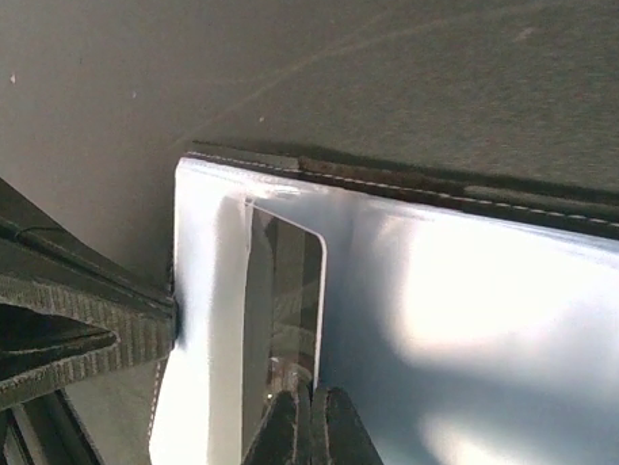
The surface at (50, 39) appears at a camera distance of 10.4 inches.
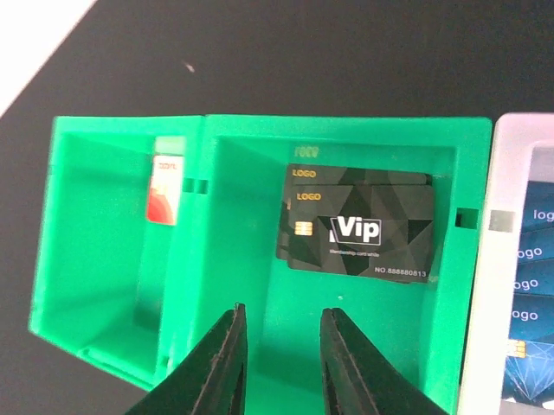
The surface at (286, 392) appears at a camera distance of 8.5 inches.
